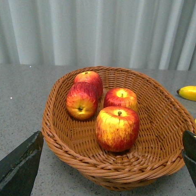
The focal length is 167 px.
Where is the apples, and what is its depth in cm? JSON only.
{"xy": [117, 127], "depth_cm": 22.8}
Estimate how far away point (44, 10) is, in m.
0.588
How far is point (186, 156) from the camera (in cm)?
9.2
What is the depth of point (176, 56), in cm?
66.4
